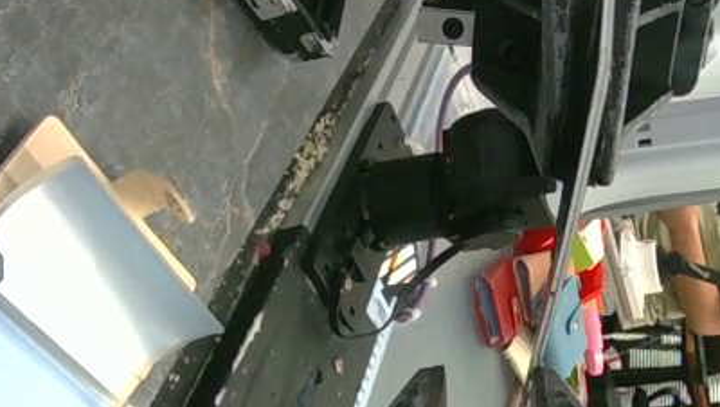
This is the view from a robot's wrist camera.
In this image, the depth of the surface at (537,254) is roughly 0.88 meters.
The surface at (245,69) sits 0.49 meters from the camera.
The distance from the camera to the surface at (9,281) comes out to 0.31 meters.
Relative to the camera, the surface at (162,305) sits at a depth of 0.34 meters.
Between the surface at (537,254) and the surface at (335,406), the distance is 0.43 meters.
